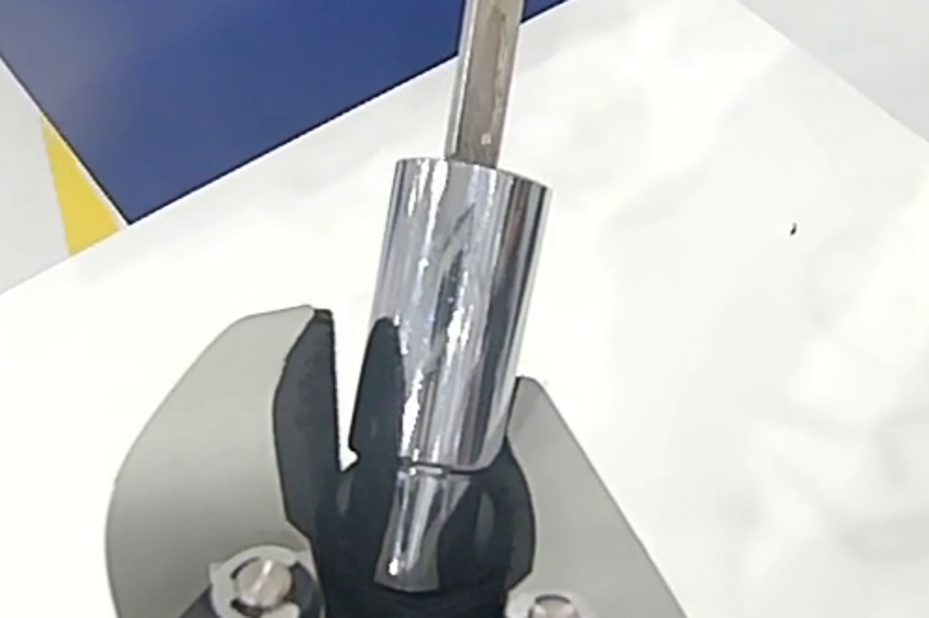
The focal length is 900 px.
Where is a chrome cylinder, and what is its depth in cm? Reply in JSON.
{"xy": [461, 229], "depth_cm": 10.7}
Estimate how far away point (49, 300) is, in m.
0.542
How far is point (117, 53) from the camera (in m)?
0.550
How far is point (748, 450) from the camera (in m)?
0.360
